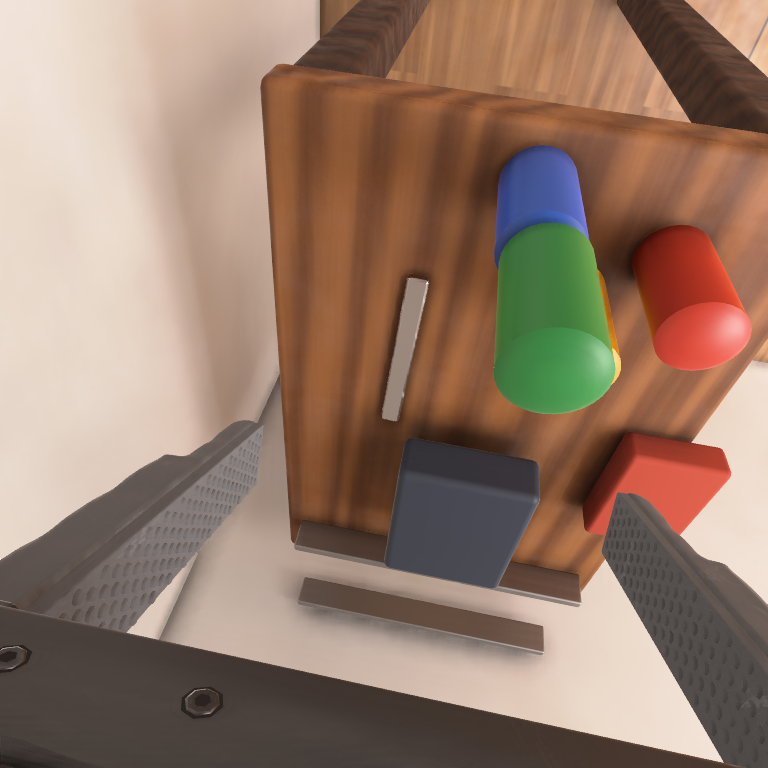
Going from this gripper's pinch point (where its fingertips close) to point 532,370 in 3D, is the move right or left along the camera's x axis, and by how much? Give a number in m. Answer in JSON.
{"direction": "right", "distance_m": 0.048}

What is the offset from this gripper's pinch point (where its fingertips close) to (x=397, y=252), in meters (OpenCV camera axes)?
(-0.007, -0.140, 0.229)

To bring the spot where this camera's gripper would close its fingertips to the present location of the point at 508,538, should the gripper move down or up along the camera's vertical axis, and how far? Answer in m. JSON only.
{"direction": "down", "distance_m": 0.112}

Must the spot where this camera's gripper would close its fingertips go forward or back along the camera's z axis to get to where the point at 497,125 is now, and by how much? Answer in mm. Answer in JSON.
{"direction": "forward", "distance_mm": 153}

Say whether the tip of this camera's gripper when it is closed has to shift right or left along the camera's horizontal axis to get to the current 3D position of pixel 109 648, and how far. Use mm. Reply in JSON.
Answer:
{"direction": "left", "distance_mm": 52}

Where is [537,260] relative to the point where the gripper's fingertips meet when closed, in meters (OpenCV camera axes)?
(0.058, -0.098, 0.068)

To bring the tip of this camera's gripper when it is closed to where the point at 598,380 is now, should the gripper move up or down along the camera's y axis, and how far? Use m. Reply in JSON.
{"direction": "up", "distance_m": 0.039}

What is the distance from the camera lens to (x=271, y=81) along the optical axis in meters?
0.364

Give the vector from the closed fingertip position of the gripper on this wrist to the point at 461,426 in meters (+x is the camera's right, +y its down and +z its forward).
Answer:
(0.060, 0.004, 0.351)

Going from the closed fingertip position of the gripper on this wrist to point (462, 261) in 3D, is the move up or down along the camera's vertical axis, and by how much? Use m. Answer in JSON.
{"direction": "up", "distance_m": 0.132}

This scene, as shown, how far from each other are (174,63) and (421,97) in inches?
13.34

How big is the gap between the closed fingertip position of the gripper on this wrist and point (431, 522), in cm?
35.8

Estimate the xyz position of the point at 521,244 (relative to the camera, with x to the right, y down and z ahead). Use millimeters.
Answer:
(72, -73, 291)

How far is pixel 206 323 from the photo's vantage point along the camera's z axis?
0.758 metres

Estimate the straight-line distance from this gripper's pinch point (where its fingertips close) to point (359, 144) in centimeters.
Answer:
27.0

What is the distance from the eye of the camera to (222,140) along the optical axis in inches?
27.72

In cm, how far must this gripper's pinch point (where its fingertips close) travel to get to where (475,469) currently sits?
31.9

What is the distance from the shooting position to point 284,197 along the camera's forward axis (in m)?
0.417

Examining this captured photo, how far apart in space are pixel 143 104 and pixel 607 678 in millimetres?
922

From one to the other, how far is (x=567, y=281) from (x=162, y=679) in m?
0.234
